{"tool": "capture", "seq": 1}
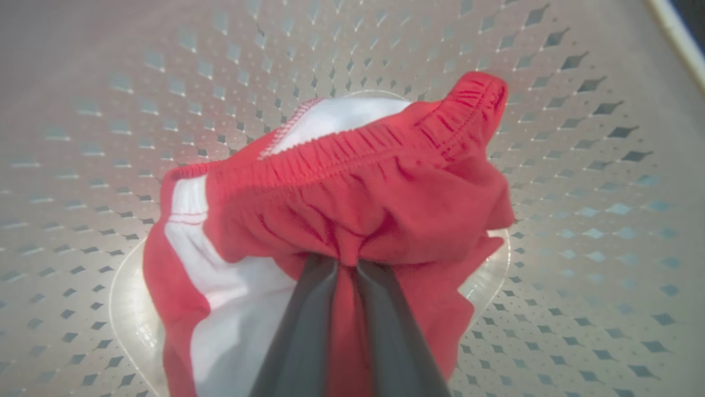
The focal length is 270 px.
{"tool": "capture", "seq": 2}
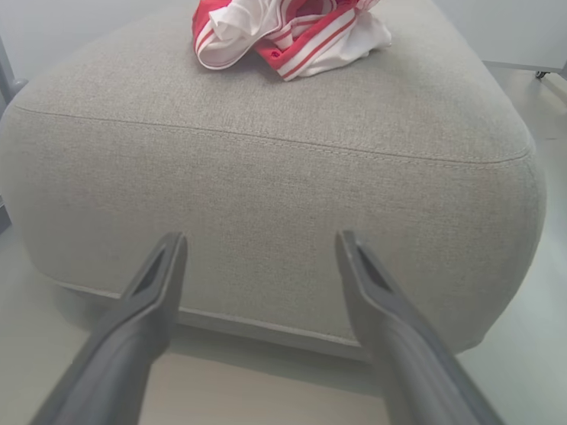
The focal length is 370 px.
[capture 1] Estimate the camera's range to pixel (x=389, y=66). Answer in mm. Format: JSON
{"result_mm": 161}
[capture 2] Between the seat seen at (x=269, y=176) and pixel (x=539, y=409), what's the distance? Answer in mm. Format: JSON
{"result_mm": 477}
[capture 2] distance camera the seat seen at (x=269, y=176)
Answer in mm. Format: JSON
{"result_mm": 314}
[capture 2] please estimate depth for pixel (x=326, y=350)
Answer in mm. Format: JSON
{"result_mm": 442}
